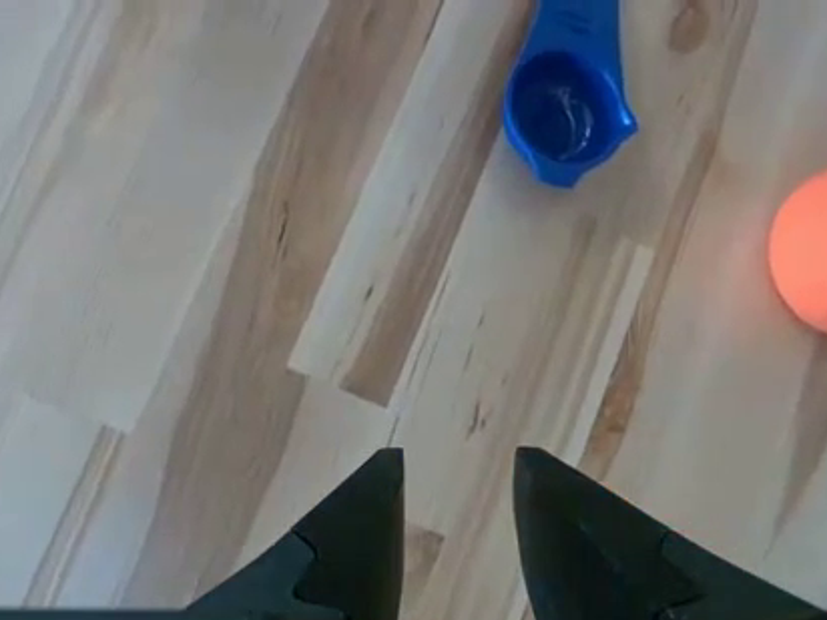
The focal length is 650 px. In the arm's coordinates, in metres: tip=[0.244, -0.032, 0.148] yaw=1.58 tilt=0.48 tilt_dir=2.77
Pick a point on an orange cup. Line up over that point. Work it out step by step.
Orange cup: at (815, 269)
Going straight down, the gripper lands at: (360, 449)
Gap right in the image ~ 0.190 m
Gap up in the image ~ 0.075 m
Image right, in the arm's axes = (cos(yaw), sin(yaw)) = (cos(1.58), sin(1.58)) = (-0.009, 1.000)
Image up, in the arm's axes = (-sin(yaw), cos(yaw)) = (-1.000, -0.009)
Move = gap right * image right + gap up * image up = 0.190 * (-0.009, 1.000) + 0.075 * (-1.000, -0.009) = (-0.077, 0.189) m
Target = tip + move = (0.244, -0.032) + (-0.077, 0.189) = (0.167, 0.157) m
Length of the move = sqrt((-0.077)**2 + 0.189**2) = 0.204 m
Lined up already (within 0.02 m)? 0.204 >= 0.02, so no
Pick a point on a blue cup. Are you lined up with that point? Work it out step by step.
Blue cup: at (567, 111)
Going straight down, the gripper lands at: (360, 449)
Gap right in the image ~ 0.089 m
Gap up in the image ~ 0.146 m
Image right, in the arm's axes = (cos(yaw), sin(yaw)) = (cos(1.58), sin(1.58)) = (-0.009, 1.000)
Image up, in the arm's axes = (-sin(yaw), cos(yaw)) = (-1.000, -0.009)
Move = gap right * image right + gap up * image up = 0.089 * (-0.009, 1.000) + 0.146 * (-1.000, -0.009) = (-0.147, 0.088) m
Target = tip + move = (0.244, -0.032) + (-0.147, 0.088) = (0.097, 0.056) m
Length of the move = sqrt((-0.147)**2 + 0.088**2) = 0.171 m
Lined up (within 0.02 m)? 0.171 >= 0.02, so no
